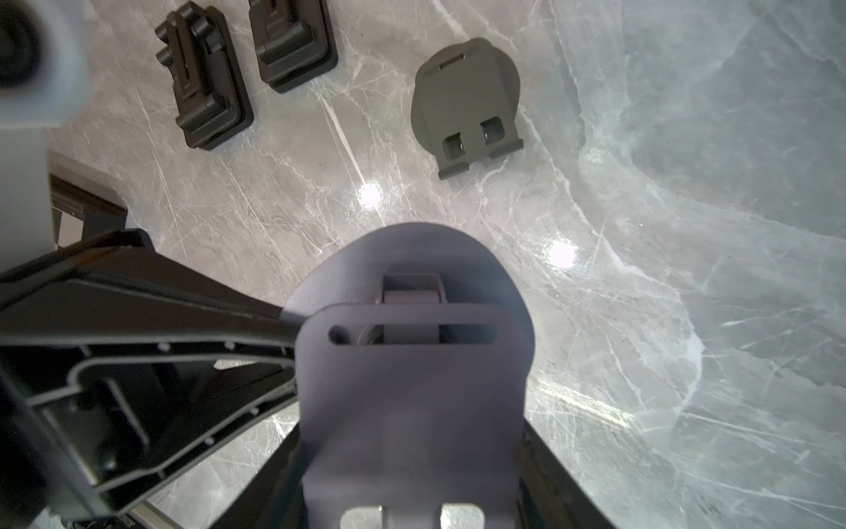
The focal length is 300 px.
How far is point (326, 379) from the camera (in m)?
0.077
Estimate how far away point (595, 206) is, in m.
0.215
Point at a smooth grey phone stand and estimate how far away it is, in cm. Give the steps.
Location: (465, 100)
Endpoints: (444, 48), (487, 157)
Size in the image = sqrt((487 - 444)**2 + (157 - 48)**2) = 117 px
Actual size ~ 8.4 cm
Distance from the camera = focal length * actual size / size in the image = 300 * 8.4 / 117 = 21.5 cm
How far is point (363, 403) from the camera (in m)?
0.079
